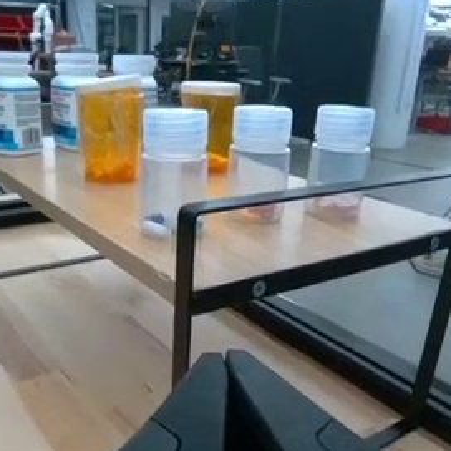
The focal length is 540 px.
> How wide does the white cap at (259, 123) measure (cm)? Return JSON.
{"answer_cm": 3.2}
